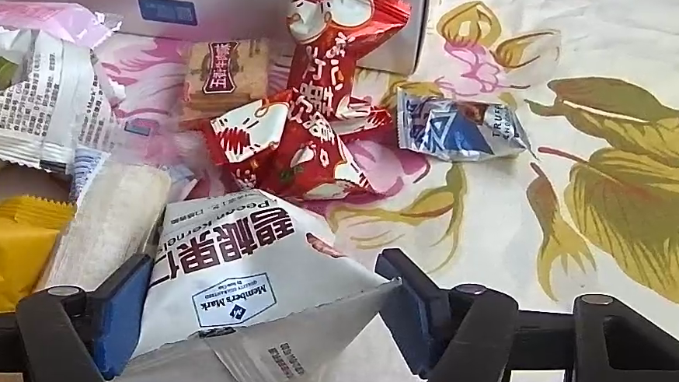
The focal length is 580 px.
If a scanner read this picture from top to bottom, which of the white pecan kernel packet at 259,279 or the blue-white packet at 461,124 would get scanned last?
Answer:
the white pecan kernel packet
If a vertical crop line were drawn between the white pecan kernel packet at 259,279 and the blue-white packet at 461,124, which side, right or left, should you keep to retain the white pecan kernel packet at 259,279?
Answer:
left
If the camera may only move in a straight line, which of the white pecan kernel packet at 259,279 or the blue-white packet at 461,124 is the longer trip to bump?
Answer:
the blue-white packet
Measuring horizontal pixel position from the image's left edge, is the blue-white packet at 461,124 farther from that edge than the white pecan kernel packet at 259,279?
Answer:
yes
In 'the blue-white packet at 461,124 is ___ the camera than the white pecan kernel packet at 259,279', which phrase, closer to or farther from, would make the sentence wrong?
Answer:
closer to
